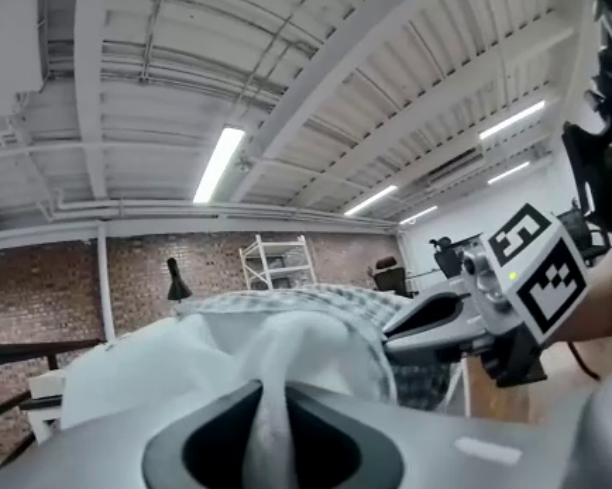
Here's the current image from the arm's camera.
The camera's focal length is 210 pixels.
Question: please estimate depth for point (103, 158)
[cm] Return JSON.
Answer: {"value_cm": 165.6}

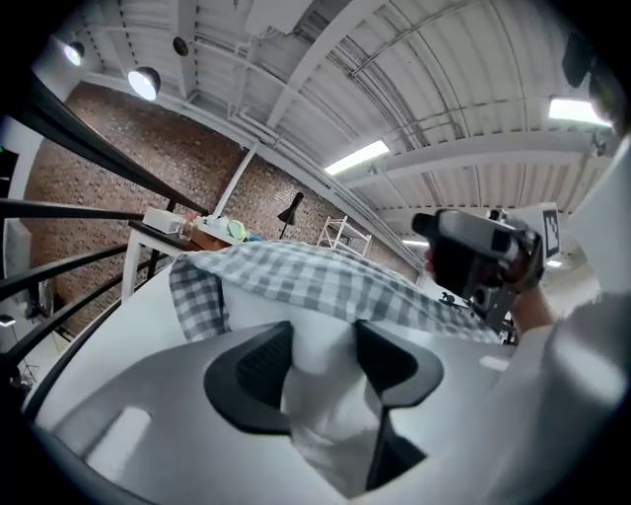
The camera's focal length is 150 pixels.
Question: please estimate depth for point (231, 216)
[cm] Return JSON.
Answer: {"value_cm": 240.9}

